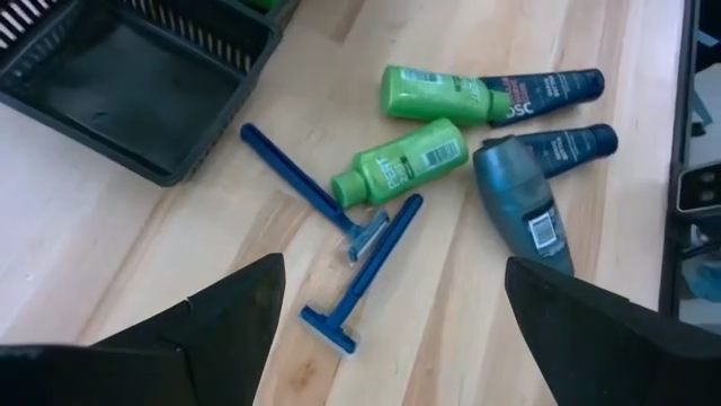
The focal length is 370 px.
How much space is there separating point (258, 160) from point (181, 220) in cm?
6.3

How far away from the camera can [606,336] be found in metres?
0.069

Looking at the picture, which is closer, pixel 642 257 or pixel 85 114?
pixel 85 114

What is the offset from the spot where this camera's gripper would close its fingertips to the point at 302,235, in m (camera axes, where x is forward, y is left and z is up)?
(0.136, 0.051, -0.001)

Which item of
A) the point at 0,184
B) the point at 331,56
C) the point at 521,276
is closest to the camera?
the point at 521,276

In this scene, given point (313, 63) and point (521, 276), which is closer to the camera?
point (521, 276)

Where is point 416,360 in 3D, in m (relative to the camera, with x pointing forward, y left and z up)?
(0.245, -0.035, -0.104)

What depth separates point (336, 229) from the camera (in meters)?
0.251

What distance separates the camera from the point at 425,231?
0.268 m

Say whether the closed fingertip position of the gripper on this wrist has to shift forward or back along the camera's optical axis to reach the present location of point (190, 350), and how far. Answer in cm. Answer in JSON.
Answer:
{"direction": "back", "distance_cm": 5.0}

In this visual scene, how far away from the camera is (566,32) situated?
0.362 m

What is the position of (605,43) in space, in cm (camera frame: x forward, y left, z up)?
(37.4, -25.1, 16.8)

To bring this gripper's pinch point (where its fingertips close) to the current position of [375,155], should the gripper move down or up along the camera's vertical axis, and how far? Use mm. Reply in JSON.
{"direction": "up", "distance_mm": 53}

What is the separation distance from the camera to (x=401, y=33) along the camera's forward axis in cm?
31.0

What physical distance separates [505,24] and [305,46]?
0.641ft

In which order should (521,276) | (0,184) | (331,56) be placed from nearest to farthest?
(521,276)
(0,184)
(331,56)

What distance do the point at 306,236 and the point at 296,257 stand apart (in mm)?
16

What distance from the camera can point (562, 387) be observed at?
8.2 cm

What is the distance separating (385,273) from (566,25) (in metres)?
0.318

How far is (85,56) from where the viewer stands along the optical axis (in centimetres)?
23.8

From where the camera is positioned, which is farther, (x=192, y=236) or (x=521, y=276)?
(x=192, y=236)

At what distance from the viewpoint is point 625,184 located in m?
0.330

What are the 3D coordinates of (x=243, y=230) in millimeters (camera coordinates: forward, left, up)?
(238, 78, -16)

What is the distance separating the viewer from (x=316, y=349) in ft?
0.753

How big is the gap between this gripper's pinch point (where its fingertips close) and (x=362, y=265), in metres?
0.142

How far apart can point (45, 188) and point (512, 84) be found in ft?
1.120

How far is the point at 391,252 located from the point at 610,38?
1.111ft
